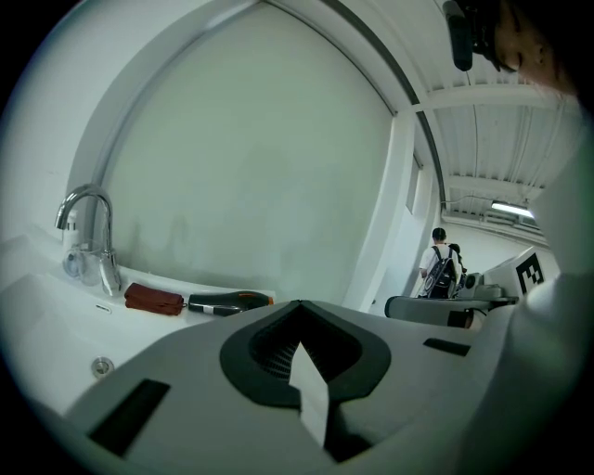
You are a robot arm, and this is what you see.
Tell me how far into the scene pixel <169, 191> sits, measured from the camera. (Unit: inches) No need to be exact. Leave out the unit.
15
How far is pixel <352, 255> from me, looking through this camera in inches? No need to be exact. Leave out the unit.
40
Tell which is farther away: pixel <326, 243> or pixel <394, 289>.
pixel <394, 289>
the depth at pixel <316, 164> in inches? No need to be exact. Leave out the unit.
27
